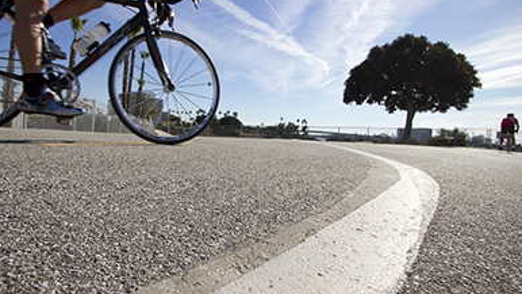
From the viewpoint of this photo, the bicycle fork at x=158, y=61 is 6 feet away.
